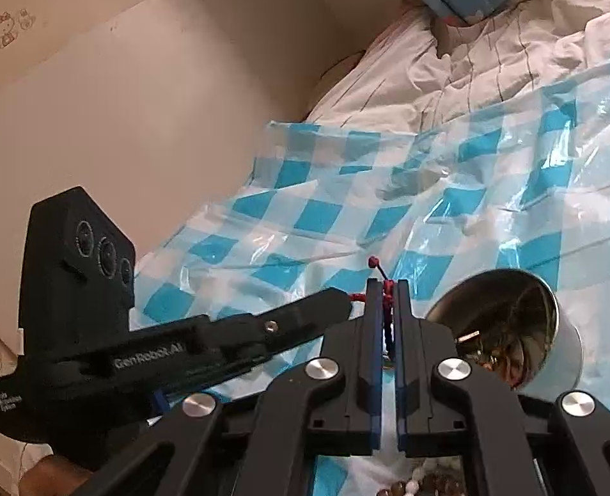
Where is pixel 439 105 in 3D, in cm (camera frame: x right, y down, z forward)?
(22.7, -24.3, 61.6)

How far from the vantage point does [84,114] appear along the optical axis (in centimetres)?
74.6

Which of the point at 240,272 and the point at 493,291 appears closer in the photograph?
the point at 493,291

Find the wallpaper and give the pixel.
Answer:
(2, 23)

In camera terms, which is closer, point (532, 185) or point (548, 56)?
point (532, 185)

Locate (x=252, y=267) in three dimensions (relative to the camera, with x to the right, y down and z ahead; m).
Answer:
(-0.069, 0.026, 0.514)

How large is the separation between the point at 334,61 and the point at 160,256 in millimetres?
873

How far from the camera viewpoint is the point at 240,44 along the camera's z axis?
0.972 m

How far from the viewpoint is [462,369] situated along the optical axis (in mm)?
77

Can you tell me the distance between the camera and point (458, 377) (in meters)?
0.075

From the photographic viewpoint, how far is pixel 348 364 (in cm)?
8.9

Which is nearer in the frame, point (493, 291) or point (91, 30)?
point (493, 291)

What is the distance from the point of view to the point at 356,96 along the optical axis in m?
0.697

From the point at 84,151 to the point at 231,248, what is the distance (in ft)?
1.566

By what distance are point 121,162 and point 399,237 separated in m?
0.656

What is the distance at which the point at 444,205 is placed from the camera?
1.343ft

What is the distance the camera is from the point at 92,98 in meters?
0.759

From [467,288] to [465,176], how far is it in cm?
23.5
